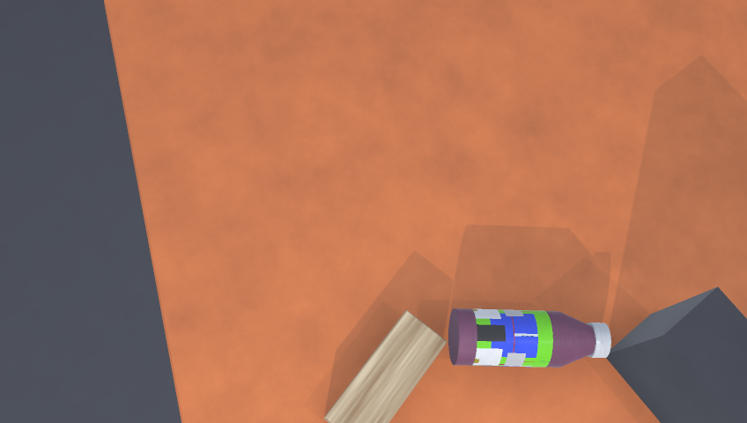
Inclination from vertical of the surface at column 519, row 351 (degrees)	54°
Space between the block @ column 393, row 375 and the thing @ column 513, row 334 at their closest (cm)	0.6 cm
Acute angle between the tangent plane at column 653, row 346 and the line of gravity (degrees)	0°
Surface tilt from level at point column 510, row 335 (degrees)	4°
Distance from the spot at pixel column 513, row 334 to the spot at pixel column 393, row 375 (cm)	10.5 cm
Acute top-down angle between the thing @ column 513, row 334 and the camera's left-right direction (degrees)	1°
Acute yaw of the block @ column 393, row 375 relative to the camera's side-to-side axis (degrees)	53°
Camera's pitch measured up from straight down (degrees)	19°
